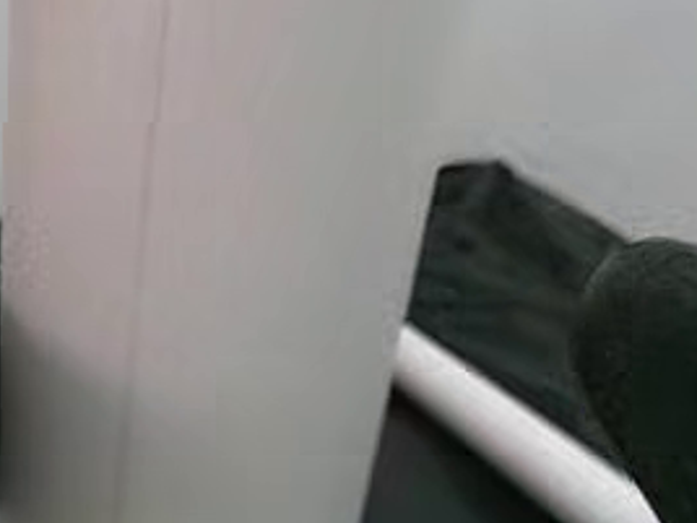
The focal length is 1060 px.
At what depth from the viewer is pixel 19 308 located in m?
0.084

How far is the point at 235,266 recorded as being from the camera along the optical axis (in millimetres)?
76

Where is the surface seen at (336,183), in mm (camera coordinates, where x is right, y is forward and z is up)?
(-1, 76, 6)

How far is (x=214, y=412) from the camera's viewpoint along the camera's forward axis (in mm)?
80

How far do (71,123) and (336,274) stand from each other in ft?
0.074

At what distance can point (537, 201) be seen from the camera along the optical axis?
847 millimetres

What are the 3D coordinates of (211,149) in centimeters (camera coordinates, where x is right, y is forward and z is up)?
(-1.0, 7.3, 0.8)

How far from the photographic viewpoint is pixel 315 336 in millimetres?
81

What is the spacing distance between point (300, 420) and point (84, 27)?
34 millimetres

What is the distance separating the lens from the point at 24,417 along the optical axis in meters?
0.086

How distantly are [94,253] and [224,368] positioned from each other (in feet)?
0.043

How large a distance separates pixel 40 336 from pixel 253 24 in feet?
0.102

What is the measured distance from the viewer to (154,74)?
0.072 m

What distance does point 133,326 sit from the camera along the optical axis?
7.8 cm

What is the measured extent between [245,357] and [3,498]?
0.097 ft

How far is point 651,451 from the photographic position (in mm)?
88

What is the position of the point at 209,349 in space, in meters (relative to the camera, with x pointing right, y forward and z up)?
(-0.010, 0.078, -0.007)
